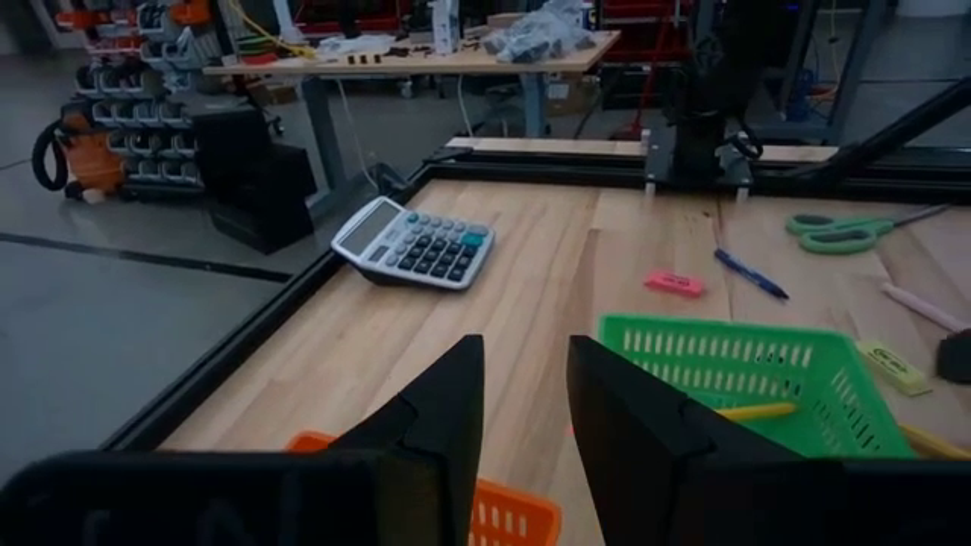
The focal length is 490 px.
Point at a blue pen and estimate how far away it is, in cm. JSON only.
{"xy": [722, 257], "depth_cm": 47.7}
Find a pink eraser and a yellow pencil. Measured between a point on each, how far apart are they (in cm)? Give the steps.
Pink eraser: at (665, 281), depth ≈ 45.0 cm
Yellow pencil: at (766, 410), depth ≈ 30.7 cm
Difference across the image ≈ 8.1 cm
Depth difference = 45.0 − 30.7 = 14.3 cm
Straight-line distance = √(difference across the image² + depth difference²) = √(8.1² + 14.3²) = 16.4 cm
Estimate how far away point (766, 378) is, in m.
0.315
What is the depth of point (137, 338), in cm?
185.7
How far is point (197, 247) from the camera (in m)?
2.439
